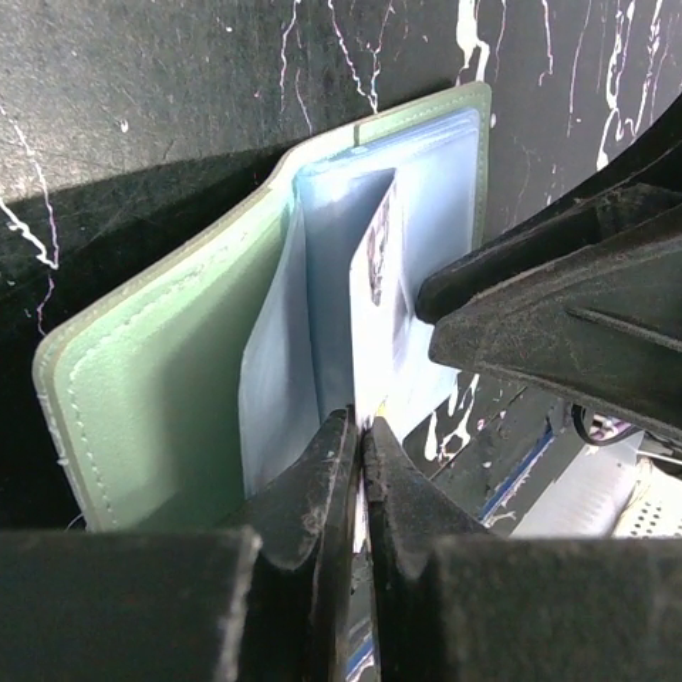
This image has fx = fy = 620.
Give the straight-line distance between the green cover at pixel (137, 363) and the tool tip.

5.9 cm, roughly.

